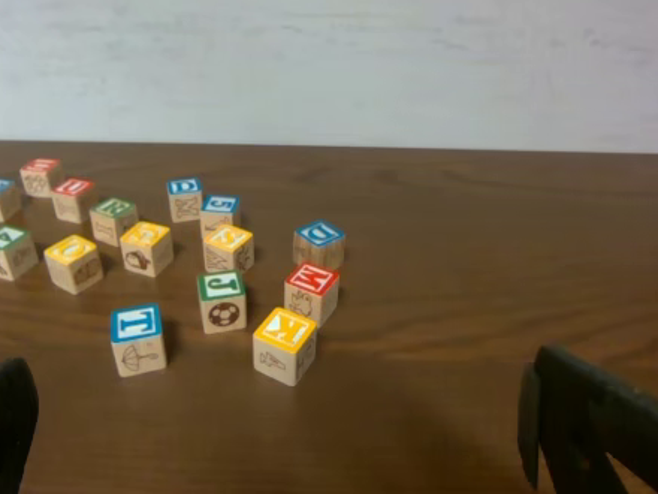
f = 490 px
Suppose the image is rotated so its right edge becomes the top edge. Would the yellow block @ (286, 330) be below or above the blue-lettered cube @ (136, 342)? above
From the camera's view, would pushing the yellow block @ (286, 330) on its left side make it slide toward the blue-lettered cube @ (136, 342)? no
